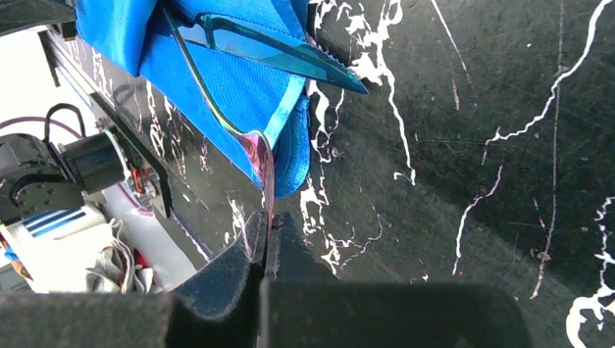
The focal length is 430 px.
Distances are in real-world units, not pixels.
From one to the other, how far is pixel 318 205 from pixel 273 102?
5.8cm

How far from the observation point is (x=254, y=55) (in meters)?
0.198

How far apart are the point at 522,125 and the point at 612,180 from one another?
2.6 centimetres

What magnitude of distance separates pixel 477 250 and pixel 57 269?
2.471ft

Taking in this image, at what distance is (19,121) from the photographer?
575 millimetres

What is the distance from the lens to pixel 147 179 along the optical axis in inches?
18.22

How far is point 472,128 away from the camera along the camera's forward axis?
0.446ft

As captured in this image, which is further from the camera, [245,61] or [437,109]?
[245,61]

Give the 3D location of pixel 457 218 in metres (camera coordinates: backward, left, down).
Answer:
(-0.155, -0.054, 0.016)

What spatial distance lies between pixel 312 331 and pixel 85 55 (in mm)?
540

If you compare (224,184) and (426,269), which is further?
(224,184)

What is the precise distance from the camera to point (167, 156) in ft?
1.277

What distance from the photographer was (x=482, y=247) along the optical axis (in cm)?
15.2

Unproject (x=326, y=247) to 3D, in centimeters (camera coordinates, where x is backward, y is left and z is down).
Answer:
(-23.5, -1.0, 4.0)

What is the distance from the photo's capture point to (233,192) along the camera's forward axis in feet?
0.997

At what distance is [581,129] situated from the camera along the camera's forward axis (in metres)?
0.112

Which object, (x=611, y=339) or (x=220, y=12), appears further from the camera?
(x=220, y=12)
